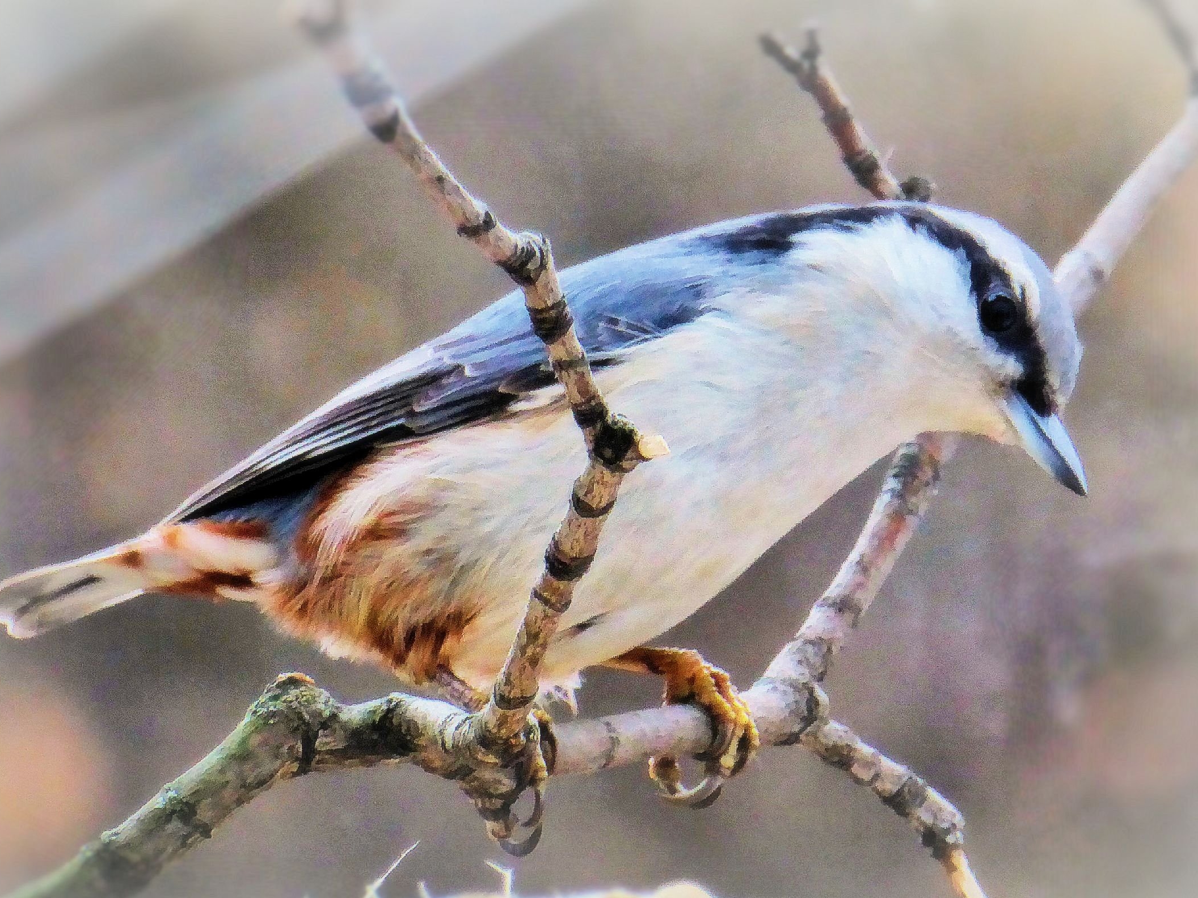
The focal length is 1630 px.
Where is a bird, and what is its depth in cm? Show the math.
Location: (664, 355)
Opposite edges: (17, 635), (1064, 304)
Span in pixels = √((1064 - 17)² + (635 - 304)²) = 1098 px
True span ≈ 12.2 cm
Depth = focal length × true span / span in pixels = 1630 × 12.2 / 1098 = 18.1 cm
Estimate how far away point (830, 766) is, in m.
0.188
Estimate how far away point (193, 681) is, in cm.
17.8
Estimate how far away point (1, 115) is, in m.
0.171
